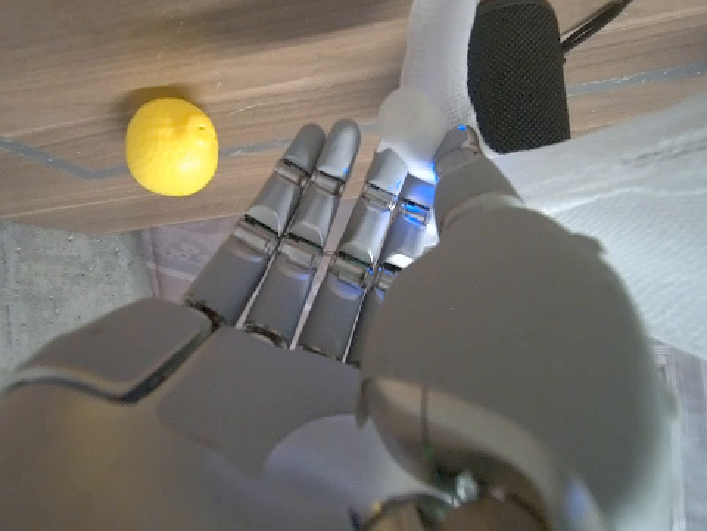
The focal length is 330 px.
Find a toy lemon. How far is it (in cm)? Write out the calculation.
Pixel: (171, 145)
Edge pixels: (125, 146), (215, 146)
Size in the image = 215 - 125 = 90 px
Physical size: about 6.0 cm
Distance = focal length * physical size / size in the image = 330 * 6.0 / 90 = 22.0 cm
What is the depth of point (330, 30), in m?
0.179
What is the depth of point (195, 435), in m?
0.053
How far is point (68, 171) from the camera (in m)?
0.318
